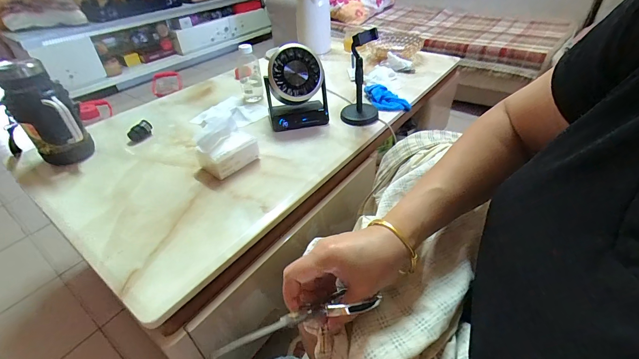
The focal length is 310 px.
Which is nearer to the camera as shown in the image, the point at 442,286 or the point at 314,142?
the point at 442,286

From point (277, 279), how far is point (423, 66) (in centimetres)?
99.9

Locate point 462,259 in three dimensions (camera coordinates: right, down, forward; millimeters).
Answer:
(170, 95, 366)

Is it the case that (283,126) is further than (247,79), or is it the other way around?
(247,79)

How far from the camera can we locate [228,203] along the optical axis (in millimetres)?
636

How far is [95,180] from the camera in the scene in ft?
2.329

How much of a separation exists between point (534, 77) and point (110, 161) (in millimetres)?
1899

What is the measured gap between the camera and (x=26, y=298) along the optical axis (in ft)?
3.193

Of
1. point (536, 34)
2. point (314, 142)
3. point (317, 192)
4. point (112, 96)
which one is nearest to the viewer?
point (317, 192)

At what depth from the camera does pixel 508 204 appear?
29.3cm

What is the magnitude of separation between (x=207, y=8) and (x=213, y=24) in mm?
129

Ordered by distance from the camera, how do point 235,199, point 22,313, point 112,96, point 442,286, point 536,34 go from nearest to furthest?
point 442,286
point 235,199
point 22,313
point 536,34
point 112,96

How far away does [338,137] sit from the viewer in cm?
85.1

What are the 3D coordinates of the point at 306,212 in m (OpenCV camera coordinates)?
(-0.029, 0.077, 0.704)

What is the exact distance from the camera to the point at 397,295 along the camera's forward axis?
0.346 metres

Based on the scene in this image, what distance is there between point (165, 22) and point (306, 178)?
6.712 feet

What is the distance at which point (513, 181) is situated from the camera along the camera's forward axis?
0.301 meters

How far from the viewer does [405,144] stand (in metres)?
0.635

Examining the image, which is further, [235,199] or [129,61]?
[129,61]

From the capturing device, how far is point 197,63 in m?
2.561

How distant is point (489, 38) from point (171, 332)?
204.2cm

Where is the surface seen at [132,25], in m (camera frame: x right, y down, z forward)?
(-1.235, -1.015, 2.028)

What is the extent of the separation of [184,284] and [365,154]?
0.552 metres
